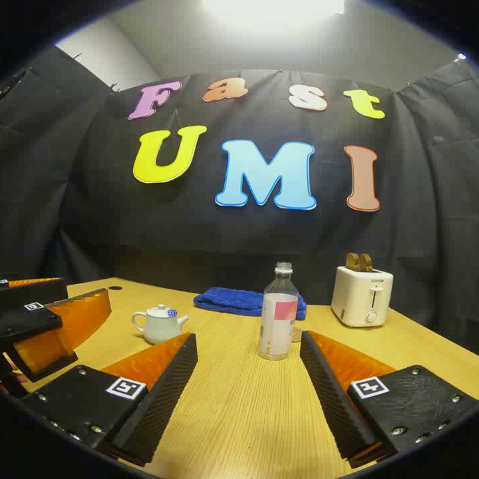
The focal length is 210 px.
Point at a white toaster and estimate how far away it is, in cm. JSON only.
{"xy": [361, 288], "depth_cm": 45.3}
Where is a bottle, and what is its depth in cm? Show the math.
Location: (281, 293)
Edges: (262, 309), (296, 312)
Span in pixels = sqrt((296 - 262)^2 + (312 - 309)^2) = 34 px
Real span ≈ 5.4 cm
Depth = focal length * real span / span in pixels = 210 * 5.4 / 34 = 33.4 cm
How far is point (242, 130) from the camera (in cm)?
74.0
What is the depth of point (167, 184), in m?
0.741
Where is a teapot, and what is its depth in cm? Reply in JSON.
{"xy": [163, 326], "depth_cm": 32.2}
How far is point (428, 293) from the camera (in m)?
0.629
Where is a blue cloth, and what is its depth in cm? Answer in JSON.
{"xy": [225, 300], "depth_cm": 59.3}
